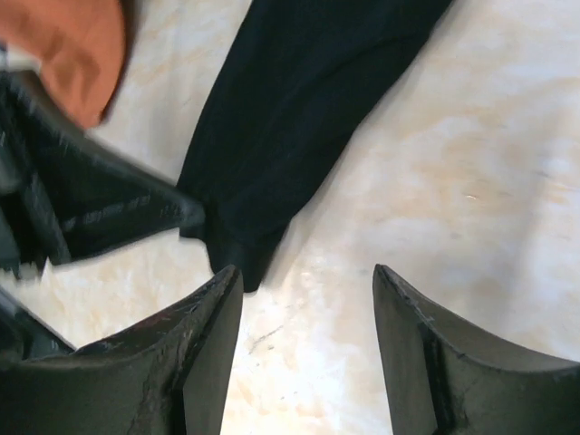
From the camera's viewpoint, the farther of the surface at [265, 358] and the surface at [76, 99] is the surface at [76, 99].
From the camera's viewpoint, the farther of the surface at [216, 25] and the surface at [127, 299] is the surface at [127, 299].
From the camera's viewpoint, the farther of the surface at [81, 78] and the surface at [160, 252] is the surface at [81, 78].
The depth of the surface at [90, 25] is thirty-three centimetres.
